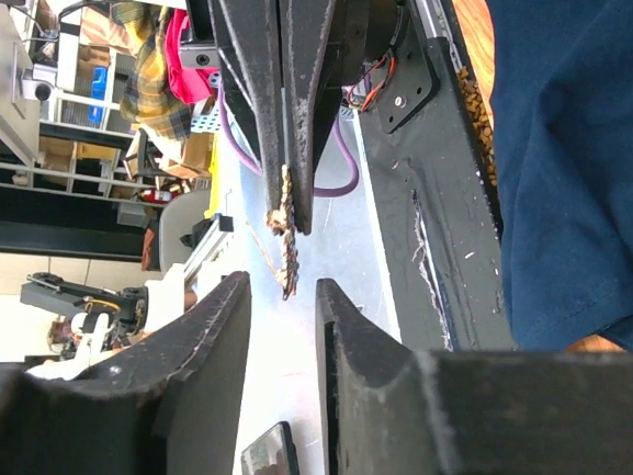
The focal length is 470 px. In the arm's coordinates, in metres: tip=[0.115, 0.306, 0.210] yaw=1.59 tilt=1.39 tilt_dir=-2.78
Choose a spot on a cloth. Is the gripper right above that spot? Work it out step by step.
Cloth: at (632, 91)
Going straight down, the gripper lands at: (603, 311)
Error right in the picture ~ 0.030 m
Error up in the picture ~ 0.108 m
Picture right, in the arm's axes = (cos(yaw), sin(yaw)) = (cos(1.59), sin(1.59)) = (-0.019, 1.000)
Picture up, in the arm's axes = (-sin(yaw), cos(yaw)) = (-1.000, -0.019)
Move = error right * picture right + error up * picture up = 0.030 * (-0.019, 1.000) + 0.108 * (-1.000, -0.019) = (-0.109, 0.028) m
Target = tip + move = (0.115, 0.306) + (-0.109, 0.028) = (0.006, 0.334) m
Length of the move = sqrt((-0.109)**2 + 0.028**2) = 0.113 m
Lined up (within 0.02 m)? 0.113 >= 0.02, so no
